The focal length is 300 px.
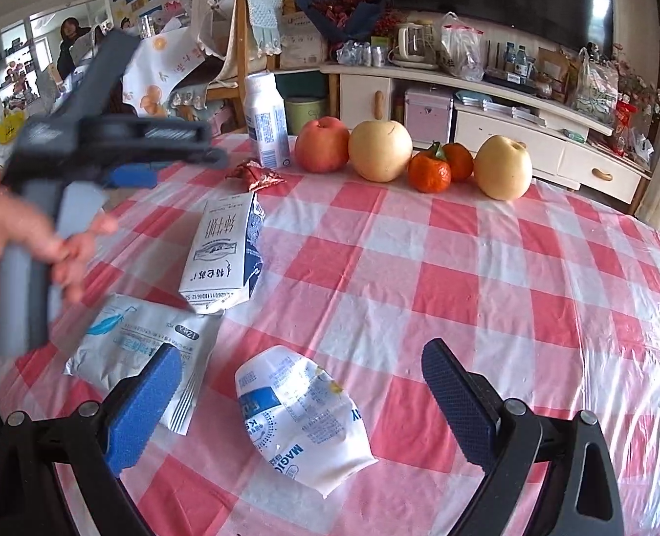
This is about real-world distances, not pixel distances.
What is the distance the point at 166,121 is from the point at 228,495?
0.753 feet

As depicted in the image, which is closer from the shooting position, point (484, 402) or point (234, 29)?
point (484, 402)

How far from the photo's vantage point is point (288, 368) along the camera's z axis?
0.548 ft

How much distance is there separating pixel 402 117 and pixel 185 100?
1093mm

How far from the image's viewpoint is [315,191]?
1.170 ft

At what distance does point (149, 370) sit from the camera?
0.083m

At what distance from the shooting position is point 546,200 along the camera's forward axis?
33.8 centimetres

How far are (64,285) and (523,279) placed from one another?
366 millimetres

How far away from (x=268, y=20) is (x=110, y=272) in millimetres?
1394

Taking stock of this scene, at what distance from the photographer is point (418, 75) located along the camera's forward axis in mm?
1069

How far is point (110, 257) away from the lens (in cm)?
28.5

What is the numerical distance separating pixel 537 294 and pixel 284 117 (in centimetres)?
36.1

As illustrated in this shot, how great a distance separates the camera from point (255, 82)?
1.032 ft

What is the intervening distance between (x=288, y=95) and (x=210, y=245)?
1.504 meters

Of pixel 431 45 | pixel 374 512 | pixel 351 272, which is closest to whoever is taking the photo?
pixel 374 512

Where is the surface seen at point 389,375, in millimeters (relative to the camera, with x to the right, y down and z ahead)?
(41, 72, 192)

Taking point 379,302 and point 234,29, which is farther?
point 234,29

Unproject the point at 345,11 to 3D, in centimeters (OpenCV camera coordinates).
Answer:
(10.6, -116.1, 99.5)

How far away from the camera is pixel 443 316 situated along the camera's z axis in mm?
223

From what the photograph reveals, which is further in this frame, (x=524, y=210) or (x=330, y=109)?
(x=330, y=109)

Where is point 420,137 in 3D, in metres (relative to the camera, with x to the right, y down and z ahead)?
(0.424, -0.590, 1.239)

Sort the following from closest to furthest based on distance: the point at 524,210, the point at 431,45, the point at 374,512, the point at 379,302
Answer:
the point at 374,512 < the point at 379,302 < the point at 524,210 < the point at 431,45

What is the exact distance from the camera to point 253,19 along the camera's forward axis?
0.940m
